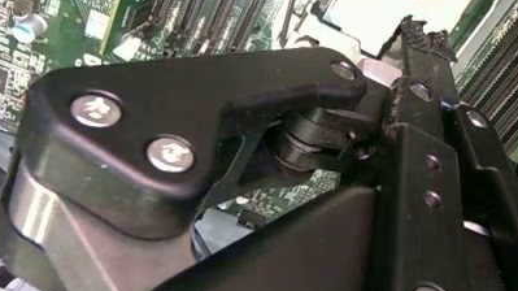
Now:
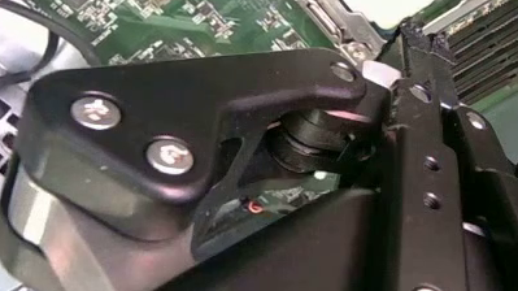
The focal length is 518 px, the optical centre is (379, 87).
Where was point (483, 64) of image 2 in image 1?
out of view
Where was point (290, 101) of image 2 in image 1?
on the gripper
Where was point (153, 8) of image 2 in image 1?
hidden
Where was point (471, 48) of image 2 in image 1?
out of view
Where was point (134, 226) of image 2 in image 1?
on the gripper
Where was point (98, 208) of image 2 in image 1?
on the gripper
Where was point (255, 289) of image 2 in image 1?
on the gripper
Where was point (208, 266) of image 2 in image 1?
on the gripper
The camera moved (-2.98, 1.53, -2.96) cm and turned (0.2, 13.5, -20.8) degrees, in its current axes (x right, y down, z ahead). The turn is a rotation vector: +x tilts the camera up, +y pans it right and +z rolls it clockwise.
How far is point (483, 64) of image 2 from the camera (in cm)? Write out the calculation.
Match in image 1: out of view, so can't triangulate
Depth ≈ 24.7 cm
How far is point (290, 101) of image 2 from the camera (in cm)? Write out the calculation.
Match in image 1: it moves with the camera, so can't triangulate
Depth ≈ 9.7 cm
